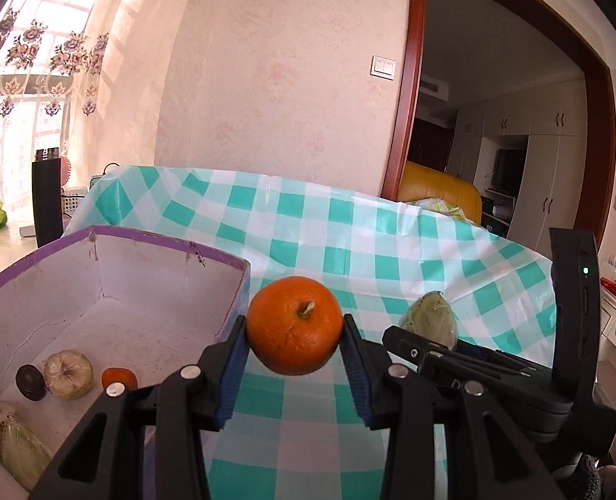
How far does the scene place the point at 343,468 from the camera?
0.572 feet

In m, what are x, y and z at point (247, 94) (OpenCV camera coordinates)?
(-0.225, -0.603, 0.861)

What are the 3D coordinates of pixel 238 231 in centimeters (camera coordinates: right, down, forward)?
(-14.0, -3.7, 52.1)

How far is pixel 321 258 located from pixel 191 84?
0.852 metres

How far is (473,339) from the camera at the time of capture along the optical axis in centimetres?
39.5

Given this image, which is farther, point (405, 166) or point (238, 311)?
point (405, 166)

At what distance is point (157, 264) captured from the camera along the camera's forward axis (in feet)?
0.958

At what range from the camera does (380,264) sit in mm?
560

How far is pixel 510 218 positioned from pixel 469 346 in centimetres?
289.1

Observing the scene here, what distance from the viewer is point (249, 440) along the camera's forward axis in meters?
0.189

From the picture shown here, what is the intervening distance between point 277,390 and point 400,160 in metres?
0.879

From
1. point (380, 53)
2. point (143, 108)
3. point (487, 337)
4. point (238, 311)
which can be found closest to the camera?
point (238, 311)

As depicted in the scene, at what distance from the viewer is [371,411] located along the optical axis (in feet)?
0.205

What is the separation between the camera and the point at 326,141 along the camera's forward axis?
90.4 cm

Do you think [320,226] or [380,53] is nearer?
[320,226]

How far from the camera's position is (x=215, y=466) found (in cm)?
15.5

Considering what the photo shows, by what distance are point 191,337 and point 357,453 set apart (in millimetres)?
237

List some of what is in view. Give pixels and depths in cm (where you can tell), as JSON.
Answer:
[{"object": "wrapped pale fruit", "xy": [69, 374]}, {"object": "dark cylinder", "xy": [46, 204]}, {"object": "purple box", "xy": [169, 242], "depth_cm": 28.4}, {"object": "orange", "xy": [295, 324], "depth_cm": 9.7}, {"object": "yellow chair", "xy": [442, 189], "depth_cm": 146.8}]
